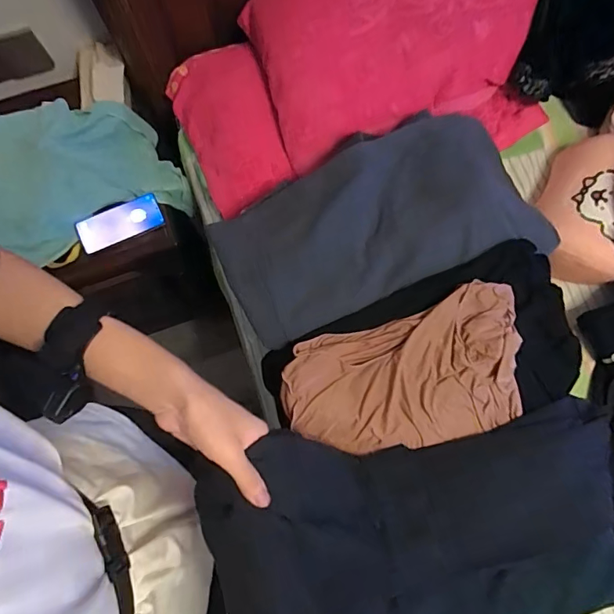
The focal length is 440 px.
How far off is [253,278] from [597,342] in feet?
1.961

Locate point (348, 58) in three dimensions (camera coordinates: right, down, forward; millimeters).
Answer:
(71, -427, 762)

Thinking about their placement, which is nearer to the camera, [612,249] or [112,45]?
[612,249]

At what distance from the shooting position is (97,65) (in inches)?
32.91

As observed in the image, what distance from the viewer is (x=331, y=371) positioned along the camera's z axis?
64.9cm

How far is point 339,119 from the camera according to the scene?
2.588 ft

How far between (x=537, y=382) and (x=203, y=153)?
68.2cm

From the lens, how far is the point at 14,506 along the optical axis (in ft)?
0.846

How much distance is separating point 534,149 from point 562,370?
1.618ft

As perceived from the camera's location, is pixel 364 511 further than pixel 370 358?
No

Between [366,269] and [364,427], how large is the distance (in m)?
0.236

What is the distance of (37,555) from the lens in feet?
0.935

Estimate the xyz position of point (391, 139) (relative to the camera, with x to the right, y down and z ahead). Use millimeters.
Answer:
(131, -258, 685)

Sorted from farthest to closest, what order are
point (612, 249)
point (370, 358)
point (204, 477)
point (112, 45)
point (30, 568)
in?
1. point (112, 45)
2. point (612, 249)
3. point (370, 358)
4. point (204, 477)
5. point (30, 568)

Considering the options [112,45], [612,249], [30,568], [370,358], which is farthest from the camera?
[112,45]

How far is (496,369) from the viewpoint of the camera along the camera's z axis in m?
0.615

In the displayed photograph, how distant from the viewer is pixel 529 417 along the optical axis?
614mm

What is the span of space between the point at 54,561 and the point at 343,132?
0.736 metres

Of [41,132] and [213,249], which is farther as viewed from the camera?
[41,132]

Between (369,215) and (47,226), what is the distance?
58.7 centimetres

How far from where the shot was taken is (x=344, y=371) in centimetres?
64.8

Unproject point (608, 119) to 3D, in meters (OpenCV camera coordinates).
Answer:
(0.581, -0.361, 0.855)

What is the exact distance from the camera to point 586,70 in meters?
0.843
